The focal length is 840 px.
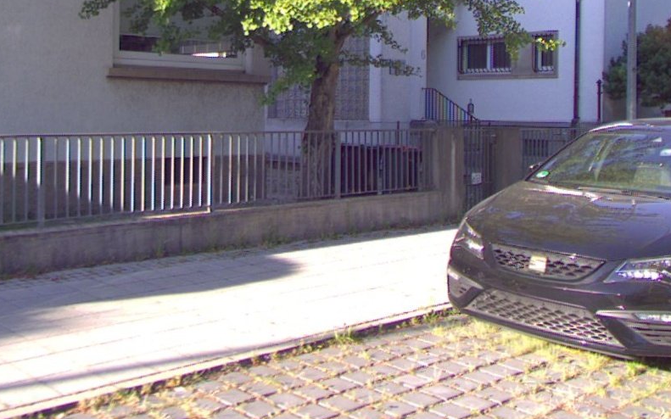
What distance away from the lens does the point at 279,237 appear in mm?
8715

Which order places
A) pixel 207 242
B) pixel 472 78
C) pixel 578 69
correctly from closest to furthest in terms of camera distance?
1. pixel 207 242
2. pixel 578 69
3. pixel 472 78

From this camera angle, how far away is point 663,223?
17.3 feet

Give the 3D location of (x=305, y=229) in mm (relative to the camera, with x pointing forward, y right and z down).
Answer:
(9046, -338, 201)

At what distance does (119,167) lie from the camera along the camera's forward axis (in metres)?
10.6

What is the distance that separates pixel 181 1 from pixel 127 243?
2.51m

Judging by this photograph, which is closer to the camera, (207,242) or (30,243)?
(30,243)

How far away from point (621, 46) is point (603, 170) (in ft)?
52.8

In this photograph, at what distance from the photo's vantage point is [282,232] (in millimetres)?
8804

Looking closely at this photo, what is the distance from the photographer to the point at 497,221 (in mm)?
5701

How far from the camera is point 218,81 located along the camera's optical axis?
11850mm

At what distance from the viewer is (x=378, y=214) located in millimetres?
9943

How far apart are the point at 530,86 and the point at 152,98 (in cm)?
1363

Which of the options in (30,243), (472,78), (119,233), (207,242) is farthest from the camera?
(472,78)

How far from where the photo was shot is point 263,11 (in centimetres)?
838

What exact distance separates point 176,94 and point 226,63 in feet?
3.71

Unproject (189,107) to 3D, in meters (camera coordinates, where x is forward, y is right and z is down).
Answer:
(11.49, -2.03, -1.35)

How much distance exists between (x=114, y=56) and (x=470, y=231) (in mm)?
6409

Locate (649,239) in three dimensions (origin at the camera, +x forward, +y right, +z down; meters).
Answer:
(5.20, 1.76, 0.14)

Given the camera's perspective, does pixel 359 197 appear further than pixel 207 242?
Yes

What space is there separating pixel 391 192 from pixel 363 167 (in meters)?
0.51

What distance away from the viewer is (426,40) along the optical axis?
2230 centimetres

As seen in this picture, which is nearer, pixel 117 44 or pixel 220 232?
pixel 220 232
